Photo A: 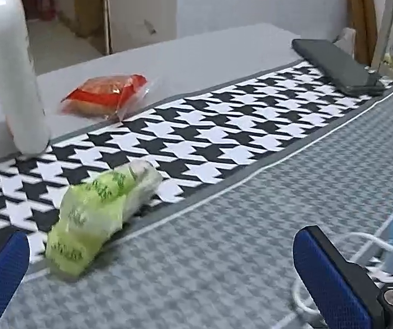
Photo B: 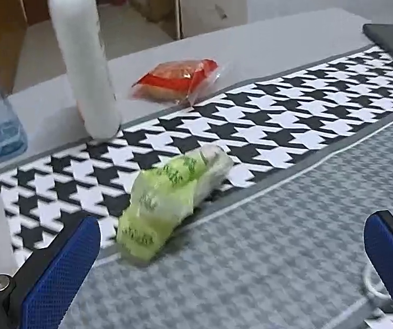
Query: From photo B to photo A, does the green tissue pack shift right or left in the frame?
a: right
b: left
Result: b: left
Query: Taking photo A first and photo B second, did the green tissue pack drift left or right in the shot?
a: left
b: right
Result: b: right
